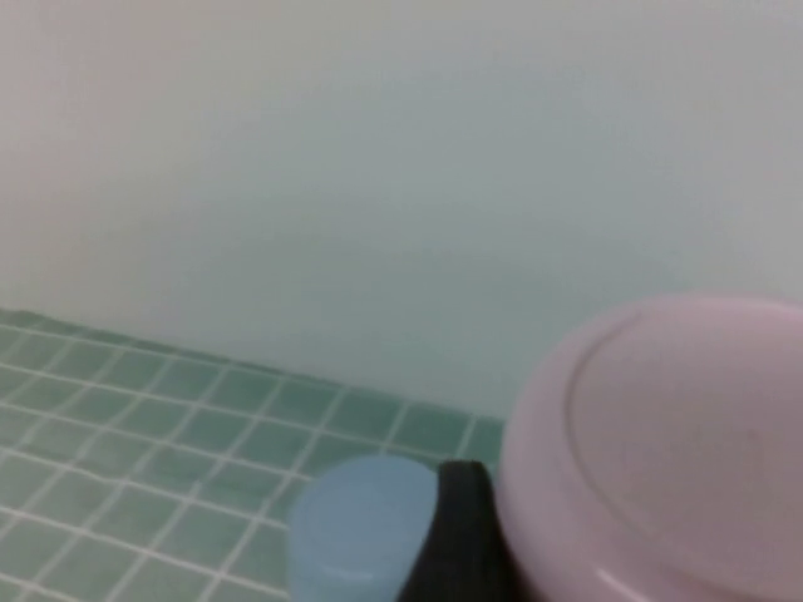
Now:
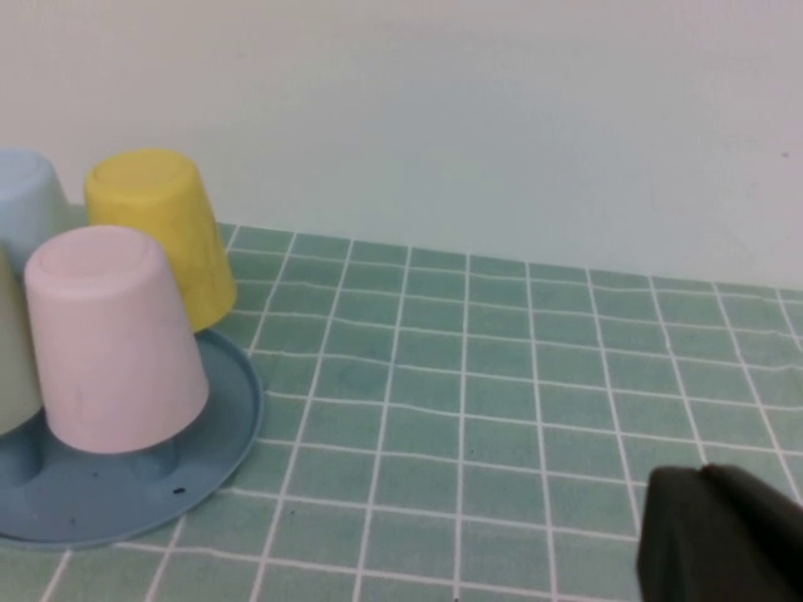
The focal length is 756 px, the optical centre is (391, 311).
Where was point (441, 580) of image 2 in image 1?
out of view
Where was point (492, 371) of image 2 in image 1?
out of view
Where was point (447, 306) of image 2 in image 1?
out of view
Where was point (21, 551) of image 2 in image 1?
out of view
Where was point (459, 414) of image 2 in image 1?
out of view
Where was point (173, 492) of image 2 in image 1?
out of view
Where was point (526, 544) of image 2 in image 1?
out of view
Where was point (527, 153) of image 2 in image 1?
out of view
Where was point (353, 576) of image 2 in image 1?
out of view
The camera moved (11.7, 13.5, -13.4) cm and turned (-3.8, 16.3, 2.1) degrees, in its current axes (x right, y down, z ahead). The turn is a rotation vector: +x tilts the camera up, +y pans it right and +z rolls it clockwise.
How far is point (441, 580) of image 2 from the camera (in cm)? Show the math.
In image 1: out of view, so can't triangulate
Depth by eye ≈ 36.8 cm
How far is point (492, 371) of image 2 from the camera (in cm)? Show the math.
In image 1: out of view, so can't triangulate
Depth by eye ≈ 48.1 cm
